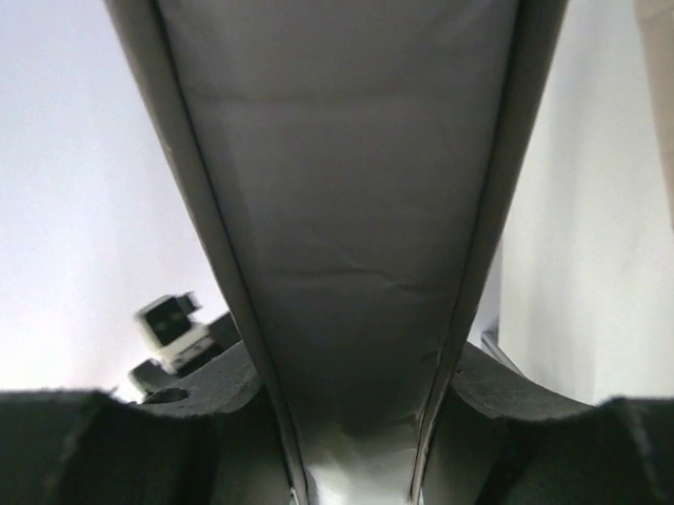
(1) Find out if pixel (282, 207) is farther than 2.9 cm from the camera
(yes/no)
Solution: yes
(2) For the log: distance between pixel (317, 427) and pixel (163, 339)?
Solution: Close to 38.3 cm.
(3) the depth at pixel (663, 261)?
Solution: Its depth is about 37.9 cm.
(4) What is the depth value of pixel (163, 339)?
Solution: 44.1 cm or so.
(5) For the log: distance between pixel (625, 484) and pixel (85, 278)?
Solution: About 86.2 cm.
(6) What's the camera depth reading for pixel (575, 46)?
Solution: Pixel (575, 46) sits about 49.5 cm away.
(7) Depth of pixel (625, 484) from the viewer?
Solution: 3.3 cm.
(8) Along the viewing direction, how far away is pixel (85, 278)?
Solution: I'd estimate 77.5 cm.
